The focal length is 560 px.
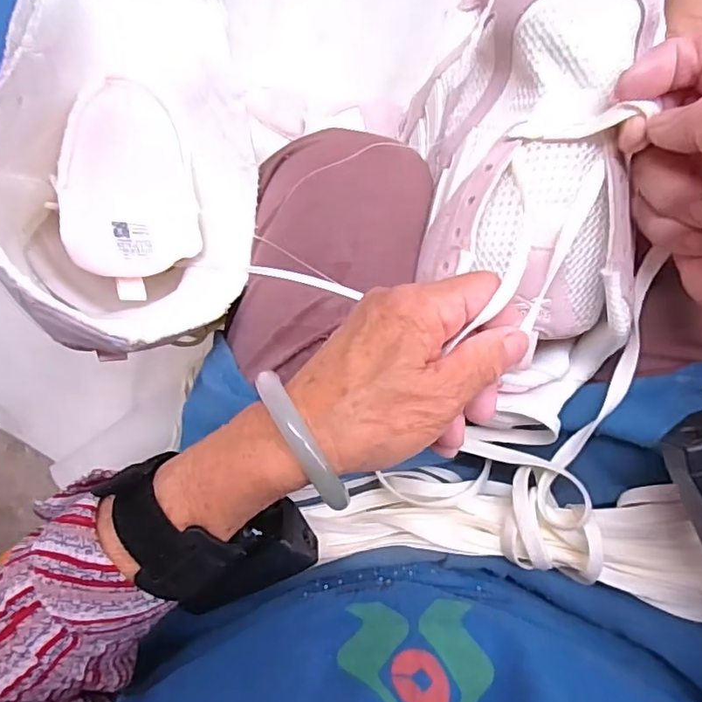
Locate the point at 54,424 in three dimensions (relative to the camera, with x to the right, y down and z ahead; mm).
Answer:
(-408, 102, 746)

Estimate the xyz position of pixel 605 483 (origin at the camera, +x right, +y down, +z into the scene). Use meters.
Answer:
(0.136, 0.072, 0.307)

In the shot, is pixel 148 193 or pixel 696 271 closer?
pixel 696 271

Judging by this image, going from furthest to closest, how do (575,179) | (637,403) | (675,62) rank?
(637,403)
(575,179)
(675,62)

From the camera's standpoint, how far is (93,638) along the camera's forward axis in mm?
217

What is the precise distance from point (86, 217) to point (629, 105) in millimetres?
266

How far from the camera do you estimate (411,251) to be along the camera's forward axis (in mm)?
305

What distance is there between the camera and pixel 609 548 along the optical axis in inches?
11.54

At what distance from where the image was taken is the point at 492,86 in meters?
0.291

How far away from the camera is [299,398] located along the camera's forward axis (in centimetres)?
21.9

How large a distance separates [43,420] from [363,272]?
25.17 inches

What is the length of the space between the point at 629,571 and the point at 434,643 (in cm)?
12.6

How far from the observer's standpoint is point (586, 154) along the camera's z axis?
10.20 inches

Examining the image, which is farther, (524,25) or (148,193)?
(148,193)

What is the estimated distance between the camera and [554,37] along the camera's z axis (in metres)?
0.252

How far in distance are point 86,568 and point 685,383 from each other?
0.286m

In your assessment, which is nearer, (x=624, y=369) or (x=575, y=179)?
(x=575, y=179)

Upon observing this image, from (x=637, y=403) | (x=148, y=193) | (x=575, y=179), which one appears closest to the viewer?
(x=575, y=179)

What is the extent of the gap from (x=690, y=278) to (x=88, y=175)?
11.87 inches

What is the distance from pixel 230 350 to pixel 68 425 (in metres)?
0.526

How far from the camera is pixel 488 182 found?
266 mm

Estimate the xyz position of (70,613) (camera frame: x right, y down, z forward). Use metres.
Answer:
(-0.110, 0.103, 0.210)

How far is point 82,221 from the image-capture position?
0.298 meters
